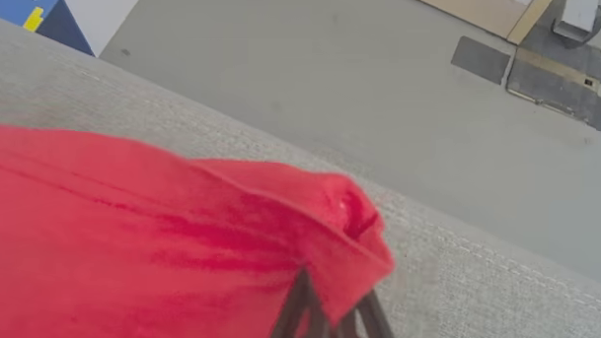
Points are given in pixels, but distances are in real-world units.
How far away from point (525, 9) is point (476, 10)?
6.3cm

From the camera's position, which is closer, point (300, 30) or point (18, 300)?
point (18, 300)

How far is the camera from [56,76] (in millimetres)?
241

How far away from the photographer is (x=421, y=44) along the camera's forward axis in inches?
26.72

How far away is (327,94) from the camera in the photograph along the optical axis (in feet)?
2.115

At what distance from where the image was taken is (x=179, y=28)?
68.0 centimetres

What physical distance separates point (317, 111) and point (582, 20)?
34.8cm

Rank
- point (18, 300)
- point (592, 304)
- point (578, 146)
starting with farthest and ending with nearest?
point (578, 146) > point (592, 304) > point (18, 300)

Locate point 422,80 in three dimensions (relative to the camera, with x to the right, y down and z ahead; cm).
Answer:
(16.3, -11.6, 65.7)

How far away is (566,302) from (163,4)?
0.639 metres

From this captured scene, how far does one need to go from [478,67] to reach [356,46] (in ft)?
0.541

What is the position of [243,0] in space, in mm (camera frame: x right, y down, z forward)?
(-76, -229, 700)

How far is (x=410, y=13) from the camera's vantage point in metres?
0.698

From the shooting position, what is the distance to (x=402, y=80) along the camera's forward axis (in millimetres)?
656

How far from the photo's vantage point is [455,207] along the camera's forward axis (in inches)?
23.06

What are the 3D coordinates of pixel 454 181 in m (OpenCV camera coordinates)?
(0.192, 0.016, 0.601)

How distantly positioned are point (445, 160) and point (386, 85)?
12.6 centimetres

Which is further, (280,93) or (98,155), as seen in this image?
(280,93)

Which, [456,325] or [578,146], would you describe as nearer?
[456,325]

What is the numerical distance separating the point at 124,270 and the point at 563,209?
565 millimetres

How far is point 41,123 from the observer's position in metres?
0.224

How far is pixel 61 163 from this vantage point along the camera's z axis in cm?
20.5

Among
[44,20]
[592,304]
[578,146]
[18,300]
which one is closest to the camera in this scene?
[18,300]
